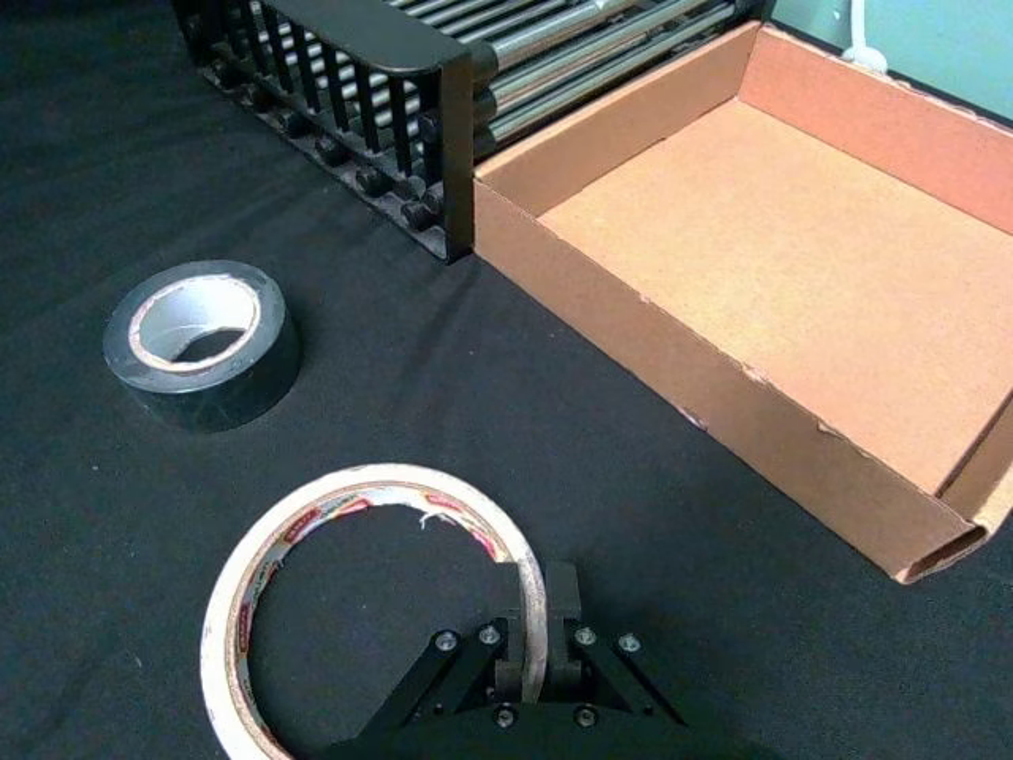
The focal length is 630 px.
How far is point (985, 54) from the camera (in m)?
0.345
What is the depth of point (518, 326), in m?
0.243
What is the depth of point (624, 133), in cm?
29.1
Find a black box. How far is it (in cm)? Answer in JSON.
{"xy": [382, 48], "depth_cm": 19.5}
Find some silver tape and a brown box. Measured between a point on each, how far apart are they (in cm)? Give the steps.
Silver tape: pixel (208, 388), depth ~ 19.5 cm
Brown box: pixel (792, 269), depth ~ 26.6 cm
Difference across the image ~ 22.2 cm
Depth difference = 26.6 - 19.5 = 7.1 cm
Distance = sqrt(difference across the image**2 + depth difference**2) = sqrt(22.2**2 + 7.1**2) = 23.3 cm
